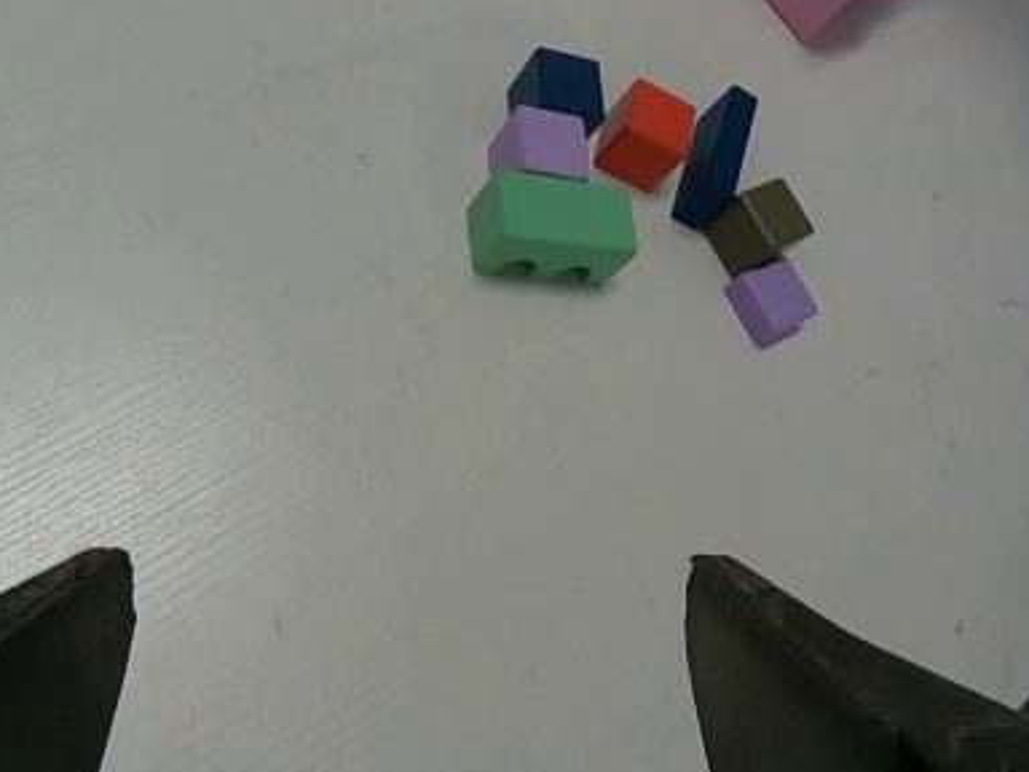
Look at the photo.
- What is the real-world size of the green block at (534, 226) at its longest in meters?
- 0.065 metres
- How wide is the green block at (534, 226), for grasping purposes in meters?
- 0.039 metres
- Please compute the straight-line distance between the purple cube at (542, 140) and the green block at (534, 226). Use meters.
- 0.041 metres
